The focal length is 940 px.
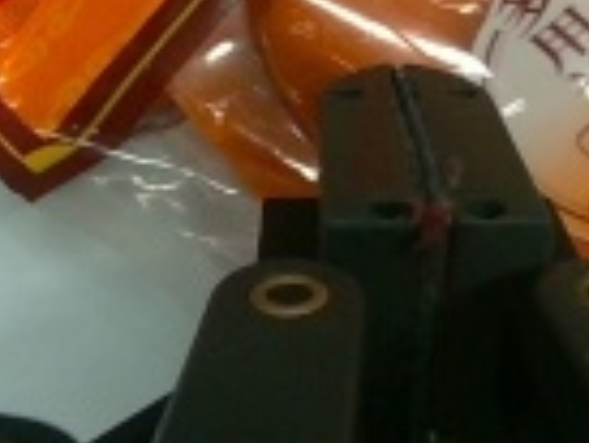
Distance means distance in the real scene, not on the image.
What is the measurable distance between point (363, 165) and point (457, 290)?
0.047 feet

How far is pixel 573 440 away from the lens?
0.216 ft

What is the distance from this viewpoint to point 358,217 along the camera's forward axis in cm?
7.8

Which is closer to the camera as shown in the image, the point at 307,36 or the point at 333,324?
the point at 333,324

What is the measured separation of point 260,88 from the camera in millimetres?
103

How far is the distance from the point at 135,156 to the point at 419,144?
35 mm

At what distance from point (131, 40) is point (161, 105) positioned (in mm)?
11

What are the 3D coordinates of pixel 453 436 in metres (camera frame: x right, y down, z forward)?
(0.014, 0.018, 0.083)

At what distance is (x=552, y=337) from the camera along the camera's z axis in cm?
6.9

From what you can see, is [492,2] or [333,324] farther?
[492,2]

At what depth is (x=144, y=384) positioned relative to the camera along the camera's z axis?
0.375 ft

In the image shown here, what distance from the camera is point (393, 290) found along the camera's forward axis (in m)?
0.079

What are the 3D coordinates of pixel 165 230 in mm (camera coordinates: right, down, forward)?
(-14, 1, 105)

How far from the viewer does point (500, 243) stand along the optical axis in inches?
3.04

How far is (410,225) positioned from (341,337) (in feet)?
0.047

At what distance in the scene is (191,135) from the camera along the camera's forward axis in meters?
0.106

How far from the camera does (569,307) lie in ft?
0.232

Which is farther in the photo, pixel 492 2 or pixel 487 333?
pixel 492 2

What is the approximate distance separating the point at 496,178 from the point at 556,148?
0.018 m

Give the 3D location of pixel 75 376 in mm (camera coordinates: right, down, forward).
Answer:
(-26, 18, 114)
